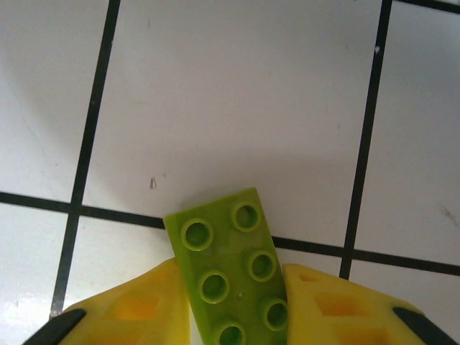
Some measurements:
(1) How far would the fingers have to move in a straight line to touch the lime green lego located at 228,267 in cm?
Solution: The distance separating the lime green lego located at 228,267 from the fingertips is 1.2cm.
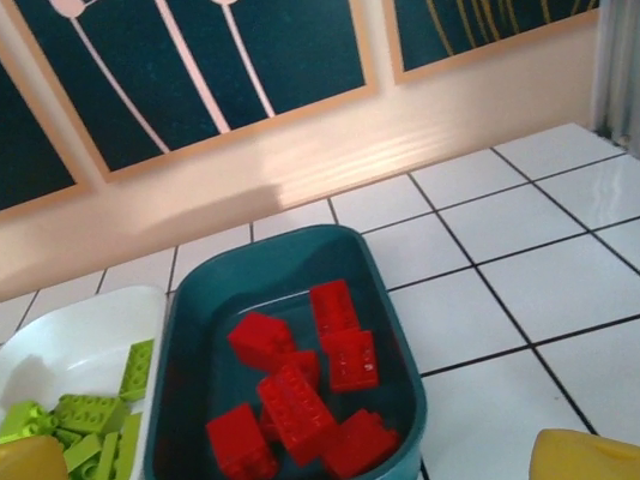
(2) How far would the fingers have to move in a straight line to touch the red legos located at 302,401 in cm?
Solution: The distance separating the red legos located at 302,401 from the fingertips is 19.9cm.
